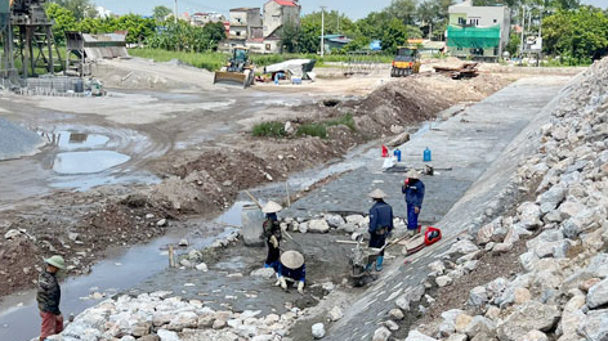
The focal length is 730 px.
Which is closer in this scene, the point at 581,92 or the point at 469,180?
the point at 469,180

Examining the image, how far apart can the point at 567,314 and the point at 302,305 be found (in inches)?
239

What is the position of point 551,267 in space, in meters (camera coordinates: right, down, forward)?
(2.24, 0.88, 6.68)

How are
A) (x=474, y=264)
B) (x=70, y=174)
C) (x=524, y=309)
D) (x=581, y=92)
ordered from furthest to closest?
(x=581, y=92) > (x=70, y=174) > (x=474, y=264) > (x=524, y=309)

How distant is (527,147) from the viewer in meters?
18.4

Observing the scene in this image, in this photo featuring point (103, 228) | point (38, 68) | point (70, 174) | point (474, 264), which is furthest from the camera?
point (38, 68)

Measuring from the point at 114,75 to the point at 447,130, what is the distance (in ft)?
82.0

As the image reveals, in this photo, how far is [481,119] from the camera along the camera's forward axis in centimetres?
3114

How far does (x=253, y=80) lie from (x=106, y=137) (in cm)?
2014

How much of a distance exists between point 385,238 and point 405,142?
14913 mm

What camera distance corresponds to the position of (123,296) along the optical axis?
11125mm

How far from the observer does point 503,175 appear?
53.2 feet

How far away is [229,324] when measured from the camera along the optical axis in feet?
32.5

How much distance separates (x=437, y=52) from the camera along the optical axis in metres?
71.5

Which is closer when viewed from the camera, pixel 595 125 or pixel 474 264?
pixel 474 264

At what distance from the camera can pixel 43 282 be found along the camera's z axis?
29.6 feet

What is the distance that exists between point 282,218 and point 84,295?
527 cm

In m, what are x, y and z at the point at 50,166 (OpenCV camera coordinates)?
(-7.17, -0.10, 20.68)

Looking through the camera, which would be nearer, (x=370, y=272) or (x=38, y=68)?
(x=370, y=272)

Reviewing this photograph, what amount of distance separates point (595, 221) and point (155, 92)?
36184 millimetres

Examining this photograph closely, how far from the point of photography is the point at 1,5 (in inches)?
1344

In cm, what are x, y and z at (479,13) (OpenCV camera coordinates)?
(1546, -1372, 6703)

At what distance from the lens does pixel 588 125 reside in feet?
52.0
